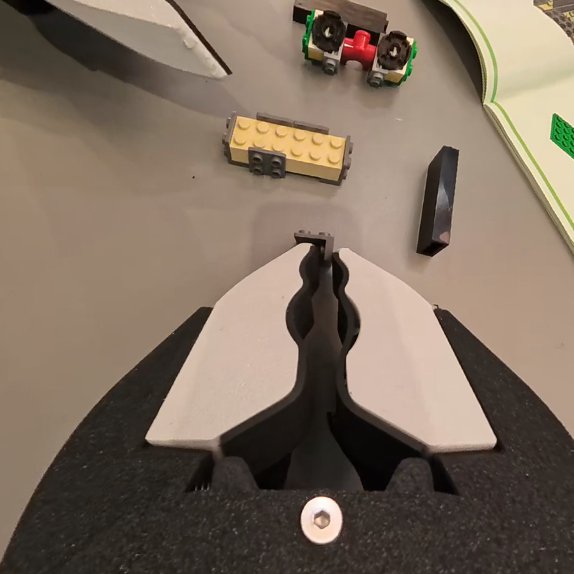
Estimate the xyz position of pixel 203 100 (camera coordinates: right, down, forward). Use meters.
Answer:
(-0.038, -0.088, 0.169)

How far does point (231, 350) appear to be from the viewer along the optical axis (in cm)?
8.4

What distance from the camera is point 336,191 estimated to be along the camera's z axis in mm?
161

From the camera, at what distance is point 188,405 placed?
73 millimetres

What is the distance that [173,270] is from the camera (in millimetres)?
148

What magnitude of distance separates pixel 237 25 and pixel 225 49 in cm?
1.7

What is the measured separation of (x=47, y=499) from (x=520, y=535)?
70 mm

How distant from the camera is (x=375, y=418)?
0.218 ft

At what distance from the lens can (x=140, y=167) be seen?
6.26 inches

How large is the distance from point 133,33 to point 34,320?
0.345 feet

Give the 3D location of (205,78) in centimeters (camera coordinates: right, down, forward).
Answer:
(-3.8, -10.1, 17.2)

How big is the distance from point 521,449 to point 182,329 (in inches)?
3.01

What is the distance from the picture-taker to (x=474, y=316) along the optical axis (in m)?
0.149

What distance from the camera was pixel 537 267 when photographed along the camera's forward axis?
156 mm

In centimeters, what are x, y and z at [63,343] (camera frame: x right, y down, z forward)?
(-8.0, 2.0, 14.0)

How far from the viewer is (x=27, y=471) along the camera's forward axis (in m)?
0.129
